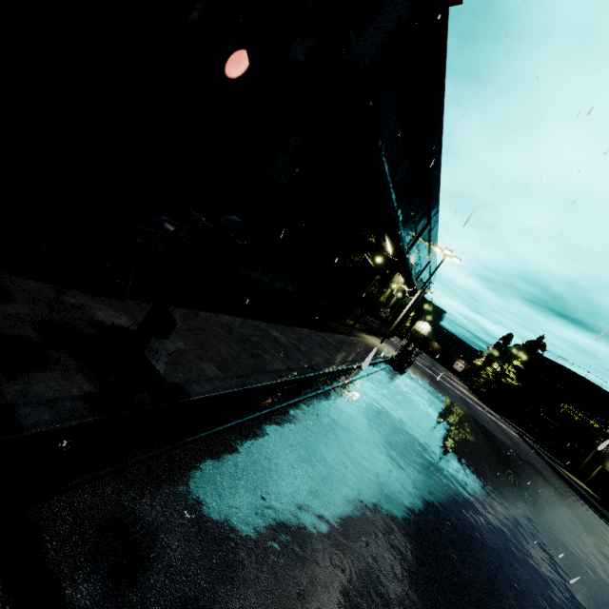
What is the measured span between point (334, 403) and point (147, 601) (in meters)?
5.85

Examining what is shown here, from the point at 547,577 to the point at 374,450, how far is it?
4365 mm

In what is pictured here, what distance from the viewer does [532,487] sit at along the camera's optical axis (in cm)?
1377

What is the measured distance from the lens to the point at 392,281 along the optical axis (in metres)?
25.9

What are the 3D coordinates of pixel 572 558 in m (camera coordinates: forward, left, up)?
(8.45, -7.43, -7.03)

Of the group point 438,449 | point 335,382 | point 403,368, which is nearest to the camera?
point 335,382

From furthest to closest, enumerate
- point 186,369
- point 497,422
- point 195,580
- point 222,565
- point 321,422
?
point 497,422 > point 321,422 > point 186,369 > point 222,565 > point 195,580

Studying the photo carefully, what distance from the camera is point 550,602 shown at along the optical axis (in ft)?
17.9

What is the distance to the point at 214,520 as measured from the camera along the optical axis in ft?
9.42

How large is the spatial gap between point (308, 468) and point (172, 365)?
2.49m

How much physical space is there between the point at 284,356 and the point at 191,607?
5.49 metres

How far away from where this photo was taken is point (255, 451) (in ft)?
13.5

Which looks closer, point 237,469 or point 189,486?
point 189,486

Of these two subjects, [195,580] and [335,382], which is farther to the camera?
[335,382]

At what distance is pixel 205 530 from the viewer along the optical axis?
8.97 ft

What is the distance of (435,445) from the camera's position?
993 centimetres

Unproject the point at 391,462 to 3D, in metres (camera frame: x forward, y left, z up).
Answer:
(6.57, -1.88, -3.42)

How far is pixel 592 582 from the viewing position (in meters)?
7.70

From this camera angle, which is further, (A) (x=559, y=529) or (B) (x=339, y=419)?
(A) (x=559, y=529)

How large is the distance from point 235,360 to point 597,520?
2333 cm

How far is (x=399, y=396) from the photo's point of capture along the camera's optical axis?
13.4m

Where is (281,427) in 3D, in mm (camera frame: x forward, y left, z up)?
(5062, 388, -2049)

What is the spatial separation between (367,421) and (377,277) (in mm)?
14756
